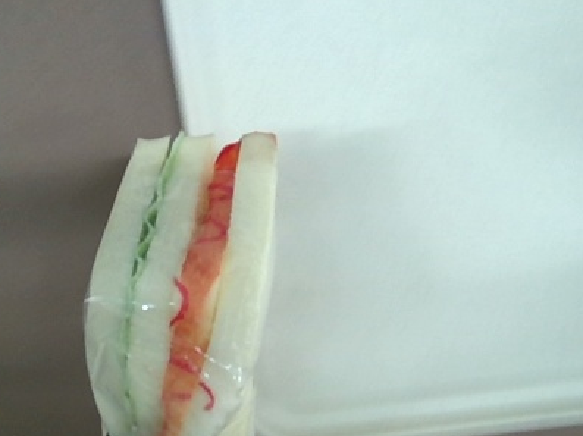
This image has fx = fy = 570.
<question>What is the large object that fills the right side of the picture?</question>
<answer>A white, tray-like surface with a raised edge</answer>
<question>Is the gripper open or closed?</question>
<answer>The gripper can't be seen in this picture, so I can't tell whether it is open or closed.</answer>
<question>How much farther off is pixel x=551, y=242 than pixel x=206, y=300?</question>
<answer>about 11.8 centimeters</answer>
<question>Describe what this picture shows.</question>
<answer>A sandwich in clear plastic wrap, with green and red fillings between white slices, is at the lower left, next to a large white surface with a raised edge, against a greyish-brown background.</answer>
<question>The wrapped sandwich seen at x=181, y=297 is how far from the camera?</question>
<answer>about 14.2 centimeters</answer>
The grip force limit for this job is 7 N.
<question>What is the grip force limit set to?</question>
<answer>The grip force limit is set to 7 N.</answer>
